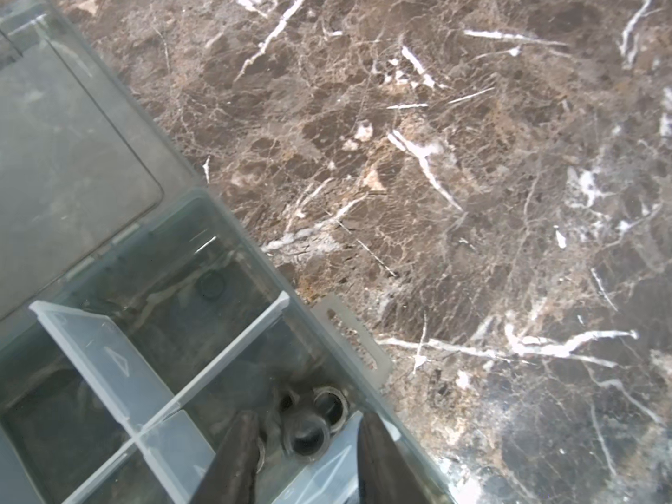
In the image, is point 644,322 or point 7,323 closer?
point 7,323

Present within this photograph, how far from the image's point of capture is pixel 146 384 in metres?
0.14

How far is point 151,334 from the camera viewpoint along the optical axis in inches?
6.59

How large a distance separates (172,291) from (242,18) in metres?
0.20

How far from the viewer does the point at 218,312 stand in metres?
0.18

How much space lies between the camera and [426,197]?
21.7 cm

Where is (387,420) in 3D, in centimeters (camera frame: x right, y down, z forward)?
(2.0, 6.4, 13.0)

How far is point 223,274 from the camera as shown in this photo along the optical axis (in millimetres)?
182

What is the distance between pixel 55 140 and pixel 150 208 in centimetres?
8.0

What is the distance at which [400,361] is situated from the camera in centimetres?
18.7

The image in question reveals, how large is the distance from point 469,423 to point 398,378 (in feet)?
0.15

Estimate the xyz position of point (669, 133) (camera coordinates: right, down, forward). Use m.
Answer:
(0.250, -0.084, 0.261)

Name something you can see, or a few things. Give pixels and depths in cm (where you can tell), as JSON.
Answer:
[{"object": "silver nut", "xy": [331, 400], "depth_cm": 16.5}, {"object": "dark translucent organizer box", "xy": [248, 247]}, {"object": "black ring nut", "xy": [304, 439]}]

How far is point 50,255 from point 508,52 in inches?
13.78

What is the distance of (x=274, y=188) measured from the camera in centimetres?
20.2

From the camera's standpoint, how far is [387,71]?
0.24 metres

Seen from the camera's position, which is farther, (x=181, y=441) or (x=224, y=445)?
(x=181, y=441)

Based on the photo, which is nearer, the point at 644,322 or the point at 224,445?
the point at 224,445
